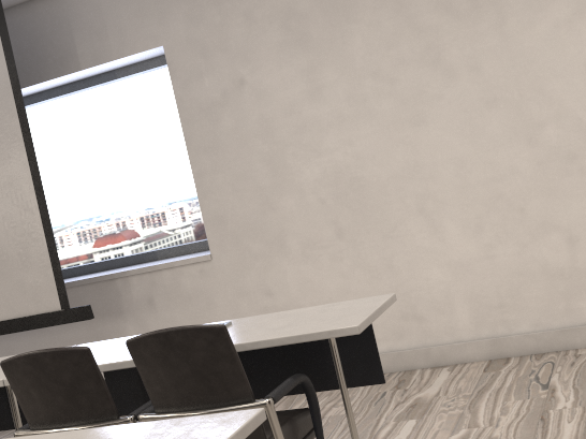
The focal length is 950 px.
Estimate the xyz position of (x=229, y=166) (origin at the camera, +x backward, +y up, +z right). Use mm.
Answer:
(-6184, 342, -416)

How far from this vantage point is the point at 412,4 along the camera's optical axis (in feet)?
18.6

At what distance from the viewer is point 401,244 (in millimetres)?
5888

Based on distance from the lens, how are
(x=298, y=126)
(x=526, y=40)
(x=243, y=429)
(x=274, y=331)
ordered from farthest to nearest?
(x=298, y=126), (x=526, y=40), (x=274, y=331), (x=243, y=429)

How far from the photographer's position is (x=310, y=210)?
238 inches

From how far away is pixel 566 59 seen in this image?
17.9ft

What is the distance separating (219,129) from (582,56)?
7.32 feet

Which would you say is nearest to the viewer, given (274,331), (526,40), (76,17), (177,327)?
(177,327)

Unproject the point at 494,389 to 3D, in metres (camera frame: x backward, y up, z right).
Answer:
(-5.14, -0.87, 1.04)

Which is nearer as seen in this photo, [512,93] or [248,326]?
[248,326]

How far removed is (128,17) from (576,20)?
283 cm

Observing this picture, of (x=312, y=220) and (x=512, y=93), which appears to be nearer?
(x=512, y=93)

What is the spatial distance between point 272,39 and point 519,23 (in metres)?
1.50

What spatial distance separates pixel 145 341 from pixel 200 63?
10.9ft

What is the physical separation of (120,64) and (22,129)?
1.01 meters

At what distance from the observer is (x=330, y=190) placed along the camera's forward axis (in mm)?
5989

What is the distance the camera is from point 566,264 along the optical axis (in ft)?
18.4

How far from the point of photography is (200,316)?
251 inches

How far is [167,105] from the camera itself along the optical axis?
6.73 meters

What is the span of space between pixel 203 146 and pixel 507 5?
2.08 m

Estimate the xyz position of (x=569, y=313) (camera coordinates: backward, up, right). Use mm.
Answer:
(-5636, -529, 1558)

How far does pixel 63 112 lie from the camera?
702 centimetres

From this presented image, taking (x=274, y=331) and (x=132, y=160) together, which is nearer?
(x=274, y=331)
